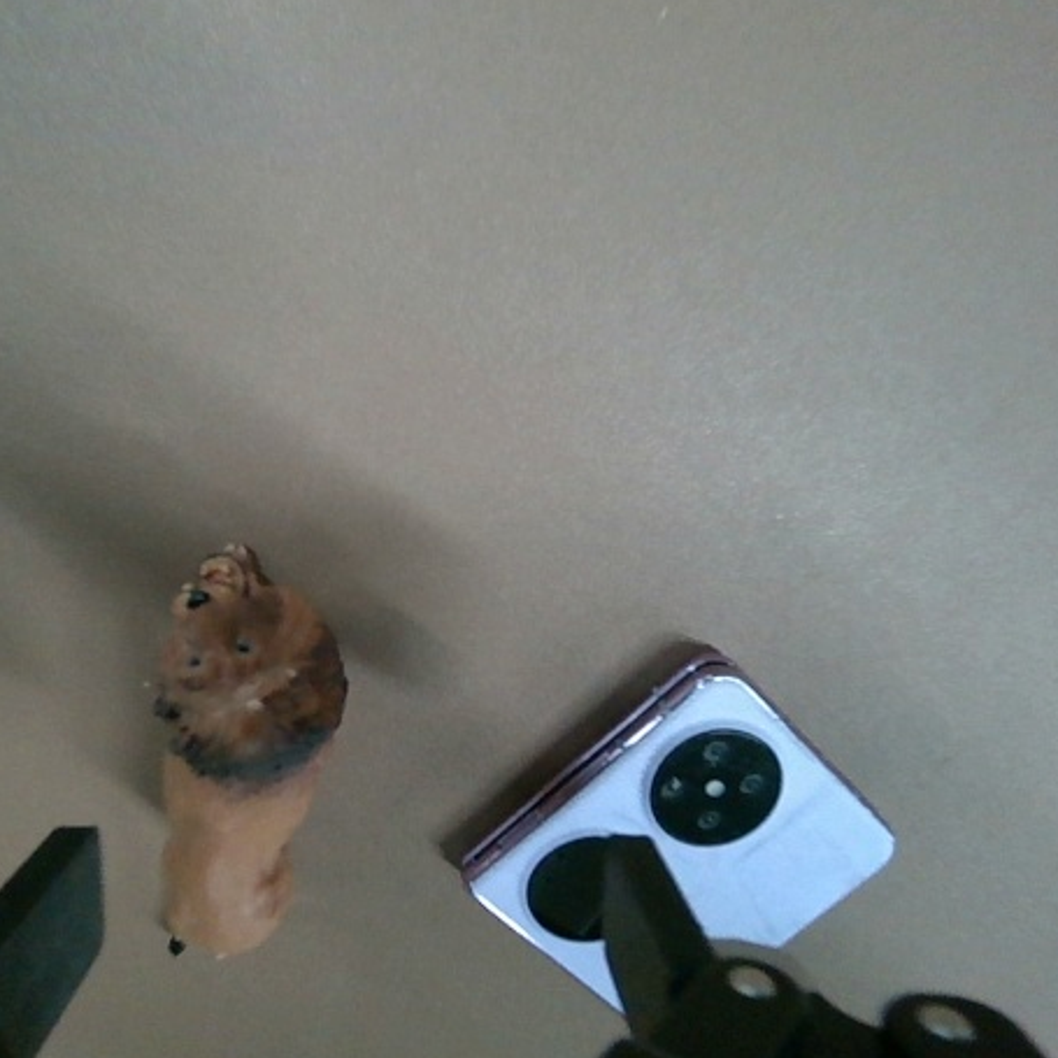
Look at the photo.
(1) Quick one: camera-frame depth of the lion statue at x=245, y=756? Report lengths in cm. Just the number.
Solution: 14.5
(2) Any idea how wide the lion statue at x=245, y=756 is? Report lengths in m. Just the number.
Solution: 0.026
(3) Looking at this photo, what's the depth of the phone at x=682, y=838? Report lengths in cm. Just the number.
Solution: 21.2
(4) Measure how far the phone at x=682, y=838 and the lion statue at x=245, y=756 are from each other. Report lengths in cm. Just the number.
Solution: 11.8
